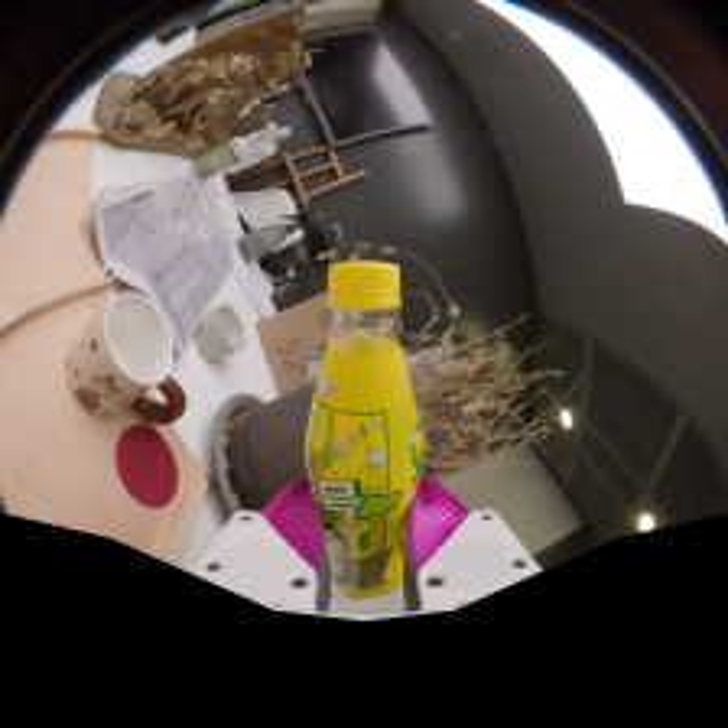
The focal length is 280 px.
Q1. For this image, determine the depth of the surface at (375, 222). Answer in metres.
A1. The surface at (375, 222) sits about 2.14 meters away.

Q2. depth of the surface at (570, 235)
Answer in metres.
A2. It's 1.61 meters away.

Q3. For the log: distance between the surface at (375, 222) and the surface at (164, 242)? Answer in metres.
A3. Somewhere around 2.08 meters.

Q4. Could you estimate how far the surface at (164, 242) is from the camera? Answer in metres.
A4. Roughly 0.34 meters from the viewpoint.

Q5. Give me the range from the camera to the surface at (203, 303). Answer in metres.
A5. About 0.41 meters from the camera.

